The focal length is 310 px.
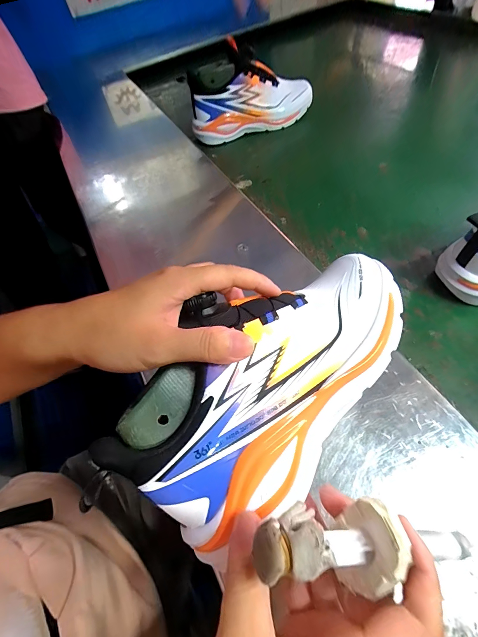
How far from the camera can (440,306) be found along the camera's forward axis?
1.187 ft

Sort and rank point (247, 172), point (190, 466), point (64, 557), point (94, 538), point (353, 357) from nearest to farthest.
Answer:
1. point (190, 466)
2. point (353, 357)
3. point (64, 557)
4. point (94, 538)
5. point (247, 172)

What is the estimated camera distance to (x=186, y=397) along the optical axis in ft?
0.653

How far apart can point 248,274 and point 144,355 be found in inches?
3.63

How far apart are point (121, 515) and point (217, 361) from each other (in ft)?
1.039

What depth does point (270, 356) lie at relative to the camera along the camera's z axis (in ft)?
0.690

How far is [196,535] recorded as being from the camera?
0.186 metres

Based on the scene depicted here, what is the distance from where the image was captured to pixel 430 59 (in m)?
0.782

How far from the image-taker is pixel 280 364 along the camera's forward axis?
0.686ft

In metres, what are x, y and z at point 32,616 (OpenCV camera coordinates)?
(-0.140, 0.203, 0.211)

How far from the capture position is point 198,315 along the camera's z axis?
0.708 ft

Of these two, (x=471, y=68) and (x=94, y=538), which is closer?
(x=94, y=538)

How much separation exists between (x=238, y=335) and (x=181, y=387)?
52 mm

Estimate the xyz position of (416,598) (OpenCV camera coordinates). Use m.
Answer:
(0.079, 0.124, 0.138)

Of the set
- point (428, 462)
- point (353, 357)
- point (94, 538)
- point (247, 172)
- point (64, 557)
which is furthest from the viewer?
point (247, 172)

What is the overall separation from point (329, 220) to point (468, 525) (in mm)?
377

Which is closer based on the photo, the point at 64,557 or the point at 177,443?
the point at 177,443

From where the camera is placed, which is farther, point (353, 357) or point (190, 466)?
point (353, 357)

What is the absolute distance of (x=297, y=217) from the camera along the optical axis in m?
0.473

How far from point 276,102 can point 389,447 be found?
621 millimetres

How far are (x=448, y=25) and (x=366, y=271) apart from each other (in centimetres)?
90.4

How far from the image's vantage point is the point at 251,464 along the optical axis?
185 millimetres

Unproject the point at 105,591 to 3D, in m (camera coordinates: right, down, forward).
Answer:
(-0.119, 0.243, 0.276)
